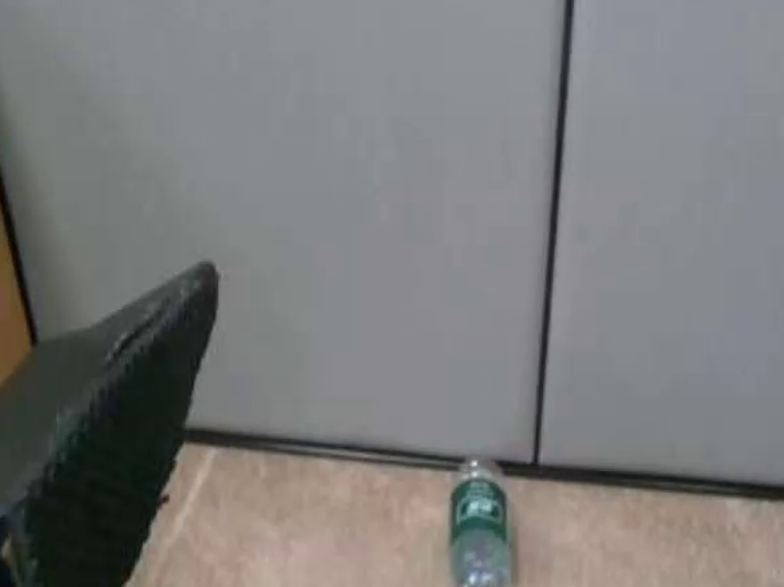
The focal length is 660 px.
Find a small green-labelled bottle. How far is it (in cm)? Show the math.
Location: (478, 547)
Opposite edges: (452, 577), (513, 573)
Size in the image = sqrt((513 - 452)^2 + (577 - 573)^2) = 61 px
Actual size: about 5.5 cm
Depth = focal length * actual size / size in the image = 660 * 5.5 / 61 = 59.5 cm
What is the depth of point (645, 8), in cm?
53.4
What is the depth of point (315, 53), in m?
0.579
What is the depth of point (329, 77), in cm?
58.6
